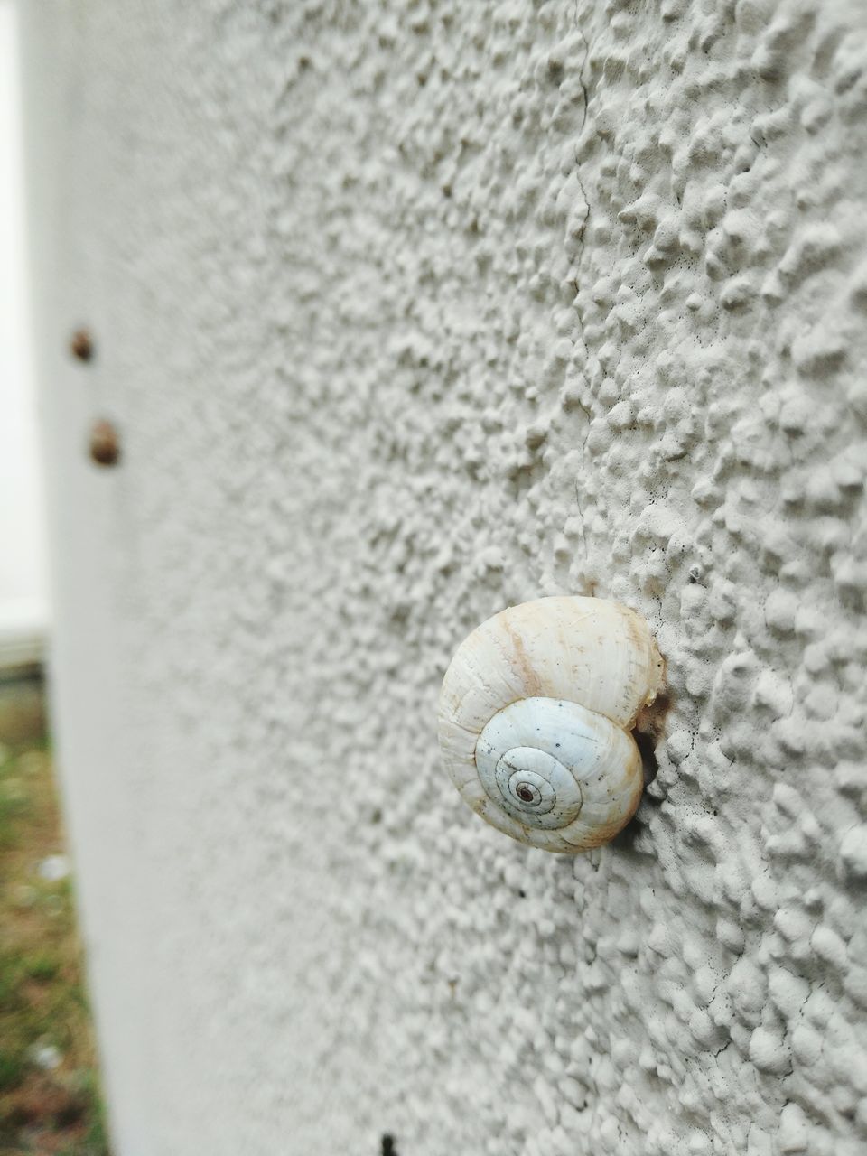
The white snail shell at pixel (550, 721) is how far from the camera? 7.6 cm
To grasp the white snail shell at pixel (550, 721), what opening width is needed? 1.7 cm
